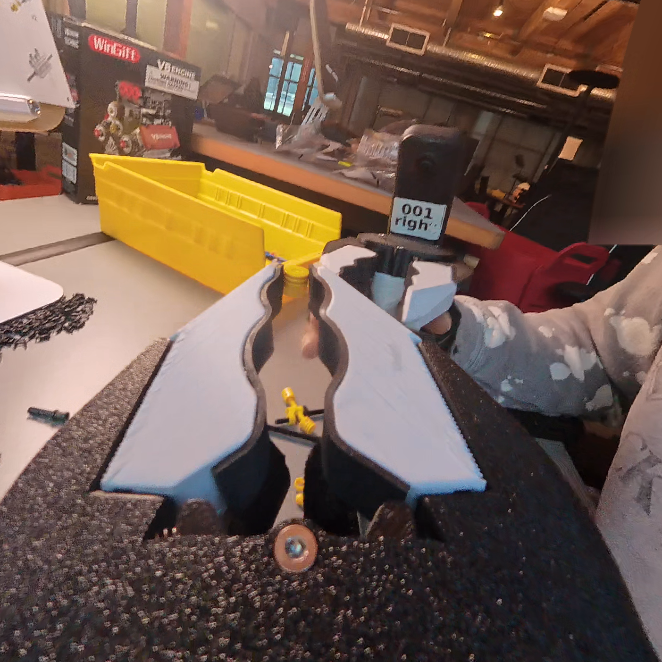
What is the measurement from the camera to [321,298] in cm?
12.3

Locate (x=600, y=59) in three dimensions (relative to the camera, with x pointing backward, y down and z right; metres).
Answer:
(-5.048, -3.573, 3.473)

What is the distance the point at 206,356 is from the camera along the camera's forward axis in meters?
0.089

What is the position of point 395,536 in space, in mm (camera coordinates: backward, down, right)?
(-60, 30, 9)

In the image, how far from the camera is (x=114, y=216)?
478mm

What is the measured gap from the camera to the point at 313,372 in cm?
37.3

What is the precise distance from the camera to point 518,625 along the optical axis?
0.162 ft

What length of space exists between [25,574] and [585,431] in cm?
49.3

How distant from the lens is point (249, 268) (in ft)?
1.357

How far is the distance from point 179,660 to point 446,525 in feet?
0.131

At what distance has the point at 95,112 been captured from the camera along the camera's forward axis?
0.518 meters

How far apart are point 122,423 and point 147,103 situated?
67.7 centimetres

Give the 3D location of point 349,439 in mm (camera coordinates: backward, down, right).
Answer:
(-74, 20, 3)

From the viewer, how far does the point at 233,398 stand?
0.261 feet

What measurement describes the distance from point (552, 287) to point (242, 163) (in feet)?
2.803

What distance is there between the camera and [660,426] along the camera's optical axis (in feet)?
0.923

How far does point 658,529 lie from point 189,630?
306 millimetres

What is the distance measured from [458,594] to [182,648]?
3.4 cm
